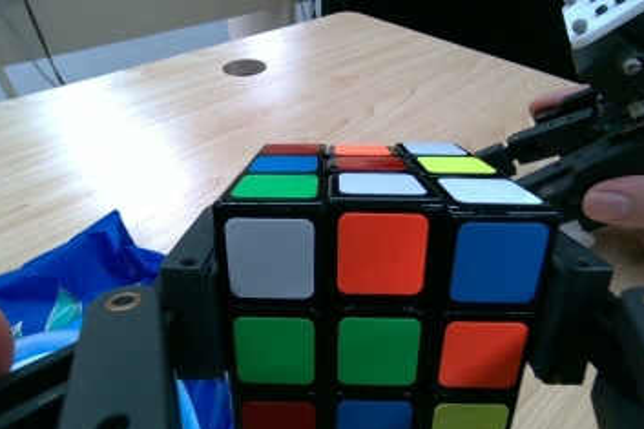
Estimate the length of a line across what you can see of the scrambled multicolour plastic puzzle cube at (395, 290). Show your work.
Actual span ≈ 5.6 cm
Edge pixels: (219, 290), (540, 290)
Span in the image = 540 - 219 = 321 px
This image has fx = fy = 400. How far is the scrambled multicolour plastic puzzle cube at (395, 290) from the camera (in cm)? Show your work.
Depth = focal length × actual span / span in the image = 400 × 5.6 / 321 = 7.0 cm
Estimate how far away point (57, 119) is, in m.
0.359
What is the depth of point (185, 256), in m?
0.072
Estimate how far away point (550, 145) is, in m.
0.242
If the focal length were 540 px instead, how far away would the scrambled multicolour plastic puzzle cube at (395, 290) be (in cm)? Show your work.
Depth = focal length × actual span / span in the image = 540 × 5.6 / 321 = 9.4 cm
